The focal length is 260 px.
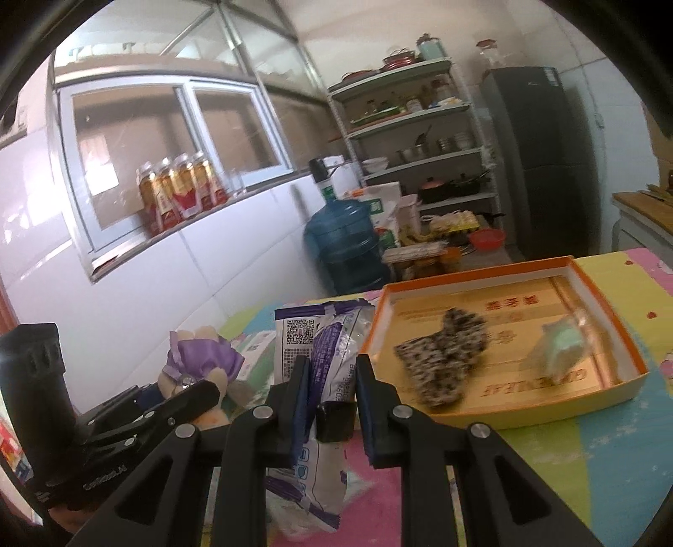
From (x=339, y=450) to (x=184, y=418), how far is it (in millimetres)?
96

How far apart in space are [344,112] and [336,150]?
39.7cm

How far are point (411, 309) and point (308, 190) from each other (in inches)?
37.72

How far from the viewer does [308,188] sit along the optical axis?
3.755 feet

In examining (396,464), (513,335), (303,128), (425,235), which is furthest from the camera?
(303,128)

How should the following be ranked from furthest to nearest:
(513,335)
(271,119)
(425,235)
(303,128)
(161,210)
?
(303,128) > (425,235) > (271,119) > (161,210) > (513,335)

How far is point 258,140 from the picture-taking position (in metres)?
1.045

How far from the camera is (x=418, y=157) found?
5.605 feet

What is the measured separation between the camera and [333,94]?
5.008ft

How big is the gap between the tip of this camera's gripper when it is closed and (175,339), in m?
0.124

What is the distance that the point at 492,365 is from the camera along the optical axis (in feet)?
0.711

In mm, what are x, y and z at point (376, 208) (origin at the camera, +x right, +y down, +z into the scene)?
(228, -452, 1311)

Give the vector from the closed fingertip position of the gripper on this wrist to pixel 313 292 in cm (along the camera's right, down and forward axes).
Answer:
(-8.0, -4.1, 92.3)

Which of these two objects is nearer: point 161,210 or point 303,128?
point 161,210

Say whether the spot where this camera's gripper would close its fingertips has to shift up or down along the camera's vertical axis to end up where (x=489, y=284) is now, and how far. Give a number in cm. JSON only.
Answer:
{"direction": "up", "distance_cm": 5.0}

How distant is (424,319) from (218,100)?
1175mm

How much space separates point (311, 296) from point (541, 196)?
166.8cm

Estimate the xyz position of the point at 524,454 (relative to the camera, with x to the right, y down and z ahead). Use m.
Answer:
(0.149, 0.126, 0.130)

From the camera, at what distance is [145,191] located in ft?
1.505

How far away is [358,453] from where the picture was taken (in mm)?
201

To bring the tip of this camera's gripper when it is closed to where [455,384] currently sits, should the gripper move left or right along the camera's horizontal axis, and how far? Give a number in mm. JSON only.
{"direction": "right", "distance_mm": 107}

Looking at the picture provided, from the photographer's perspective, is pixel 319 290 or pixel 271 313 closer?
pixel 271 313

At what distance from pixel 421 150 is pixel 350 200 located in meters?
1.149

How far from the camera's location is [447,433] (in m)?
0.069

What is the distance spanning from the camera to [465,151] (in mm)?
1490

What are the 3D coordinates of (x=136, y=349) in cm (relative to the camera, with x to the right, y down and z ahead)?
(-40.0, 11.3, 40.5)
